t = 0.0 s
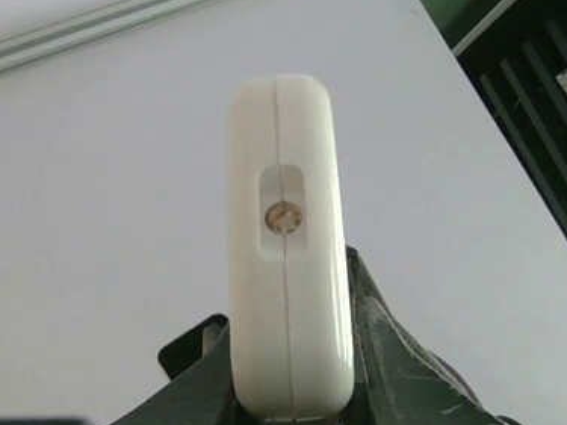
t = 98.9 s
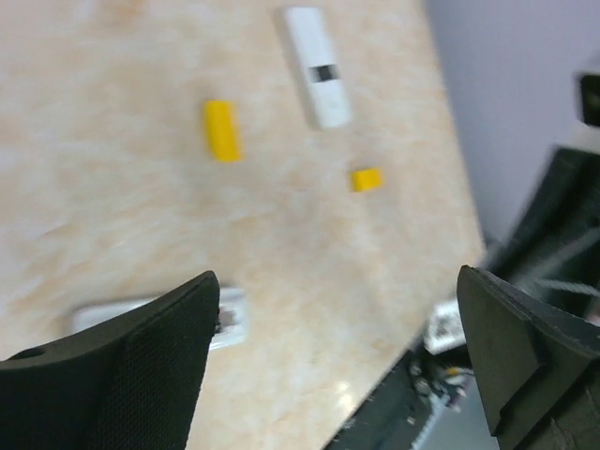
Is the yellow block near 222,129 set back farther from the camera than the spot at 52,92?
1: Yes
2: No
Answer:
1
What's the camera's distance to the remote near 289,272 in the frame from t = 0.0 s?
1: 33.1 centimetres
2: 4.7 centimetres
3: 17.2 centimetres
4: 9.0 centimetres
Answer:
4
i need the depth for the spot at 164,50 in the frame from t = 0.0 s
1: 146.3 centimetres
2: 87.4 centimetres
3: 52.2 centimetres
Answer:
2
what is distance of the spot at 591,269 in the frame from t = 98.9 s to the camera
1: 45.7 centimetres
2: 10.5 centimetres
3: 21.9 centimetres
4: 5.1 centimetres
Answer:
3
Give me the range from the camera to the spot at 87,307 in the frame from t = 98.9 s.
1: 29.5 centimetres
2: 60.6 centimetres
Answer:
1
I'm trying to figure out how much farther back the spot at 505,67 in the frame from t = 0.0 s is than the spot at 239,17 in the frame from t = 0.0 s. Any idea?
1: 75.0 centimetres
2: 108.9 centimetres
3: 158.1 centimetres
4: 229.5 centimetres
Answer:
3
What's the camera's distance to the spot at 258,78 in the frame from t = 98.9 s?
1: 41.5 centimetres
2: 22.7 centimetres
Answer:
1
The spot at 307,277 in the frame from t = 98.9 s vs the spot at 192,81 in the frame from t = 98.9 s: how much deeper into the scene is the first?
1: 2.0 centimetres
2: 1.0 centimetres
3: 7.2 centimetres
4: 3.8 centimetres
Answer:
3
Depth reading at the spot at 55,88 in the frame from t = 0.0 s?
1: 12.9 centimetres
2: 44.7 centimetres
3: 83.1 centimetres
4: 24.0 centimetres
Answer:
3
